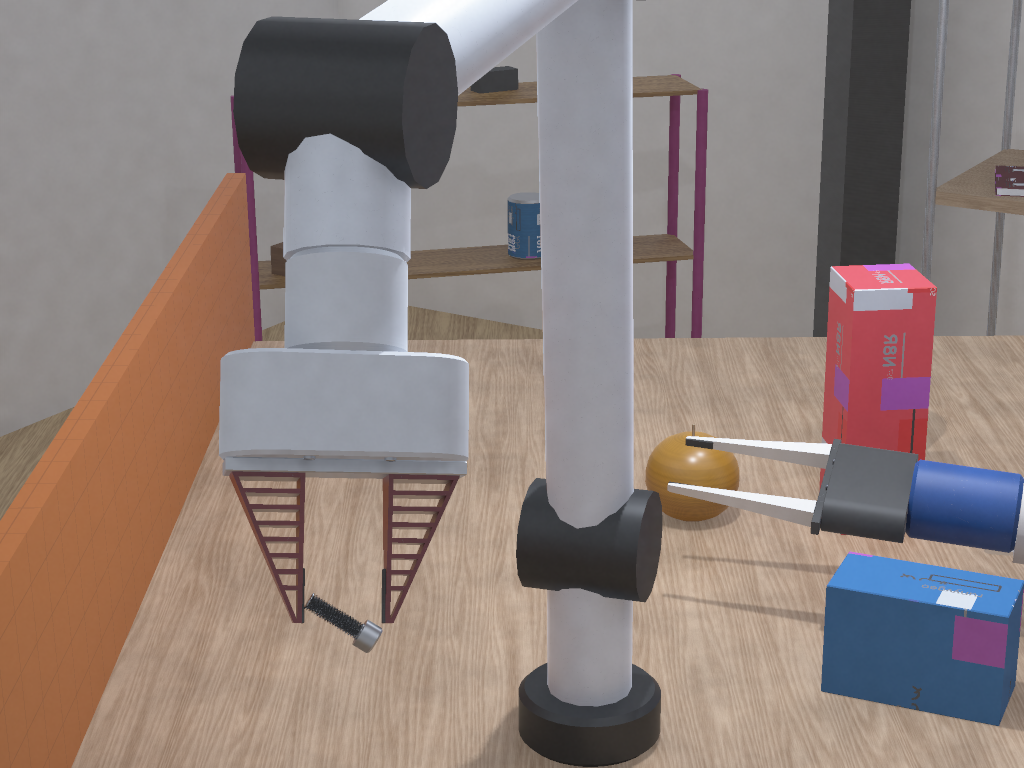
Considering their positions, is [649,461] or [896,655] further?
[649,461]

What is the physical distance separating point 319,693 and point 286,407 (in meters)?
0.56

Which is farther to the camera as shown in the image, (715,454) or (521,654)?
(715,454)

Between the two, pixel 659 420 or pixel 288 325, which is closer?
pixel 288 325

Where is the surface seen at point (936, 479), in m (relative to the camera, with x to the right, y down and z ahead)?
(0.304, 0.068, 1.335)

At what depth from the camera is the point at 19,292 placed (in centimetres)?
424.5

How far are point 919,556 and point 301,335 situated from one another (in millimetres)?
835

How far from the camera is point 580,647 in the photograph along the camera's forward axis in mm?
1180

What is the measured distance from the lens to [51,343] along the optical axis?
4358 mm

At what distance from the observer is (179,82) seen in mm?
4580

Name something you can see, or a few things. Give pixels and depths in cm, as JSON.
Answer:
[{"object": "bolt", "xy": [347, 624], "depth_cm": 78.1}]

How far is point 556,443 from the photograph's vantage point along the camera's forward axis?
1139 millimetres

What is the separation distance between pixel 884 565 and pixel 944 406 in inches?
22.53

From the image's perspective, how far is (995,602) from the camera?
4.026ft

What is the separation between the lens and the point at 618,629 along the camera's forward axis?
3.879 feet

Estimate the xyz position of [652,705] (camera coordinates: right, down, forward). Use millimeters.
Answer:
(90, 207, 1199)

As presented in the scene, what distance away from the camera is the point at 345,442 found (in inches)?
30.35

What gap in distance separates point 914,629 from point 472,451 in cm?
57.6
